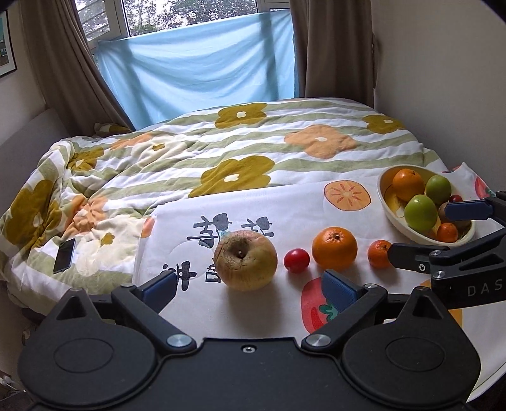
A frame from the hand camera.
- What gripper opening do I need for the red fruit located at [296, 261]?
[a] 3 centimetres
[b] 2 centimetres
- a
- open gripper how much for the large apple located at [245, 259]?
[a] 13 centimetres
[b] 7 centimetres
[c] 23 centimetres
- b
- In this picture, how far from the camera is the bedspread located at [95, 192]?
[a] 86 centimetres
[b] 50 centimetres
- a
